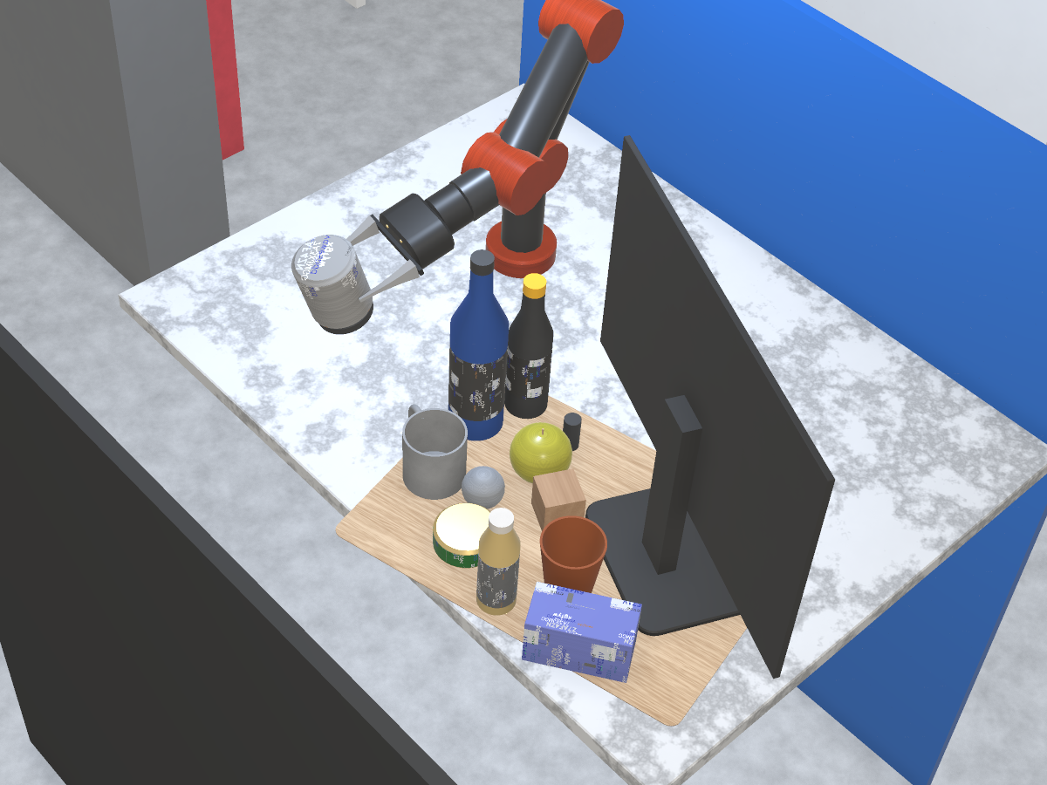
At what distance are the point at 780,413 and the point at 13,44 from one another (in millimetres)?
2435

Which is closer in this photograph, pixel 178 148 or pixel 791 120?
pixel 791 120

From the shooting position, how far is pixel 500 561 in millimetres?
2032

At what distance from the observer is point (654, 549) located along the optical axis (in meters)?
2.14

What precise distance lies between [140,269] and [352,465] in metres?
1.60

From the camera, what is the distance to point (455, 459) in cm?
219.0

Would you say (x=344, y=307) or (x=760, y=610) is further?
(x=344, y=307)

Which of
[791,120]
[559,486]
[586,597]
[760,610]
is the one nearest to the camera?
[760,610]

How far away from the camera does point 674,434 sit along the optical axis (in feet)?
6.51

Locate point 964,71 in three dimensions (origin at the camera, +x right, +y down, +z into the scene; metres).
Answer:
(0.841, -0.611, 3.241)

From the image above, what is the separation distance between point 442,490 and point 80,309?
1757mm

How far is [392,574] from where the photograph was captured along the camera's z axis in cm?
326.9

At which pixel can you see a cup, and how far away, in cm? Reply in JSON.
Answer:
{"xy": [572, 550], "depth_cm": 213.2}

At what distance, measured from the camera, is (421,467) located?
2192 mm

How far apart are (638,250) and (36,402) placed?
0.73 m

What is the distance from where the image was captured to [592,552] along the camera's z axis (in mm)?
2114

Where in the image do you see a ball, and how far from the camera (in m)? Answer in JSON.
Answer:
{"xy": [483, 487], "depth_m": 2.187}

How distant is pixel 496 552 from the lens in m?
2.03

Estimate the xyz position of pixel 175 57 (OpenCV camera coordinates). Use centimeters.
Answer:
(-68.7, -66.3, 335.8)
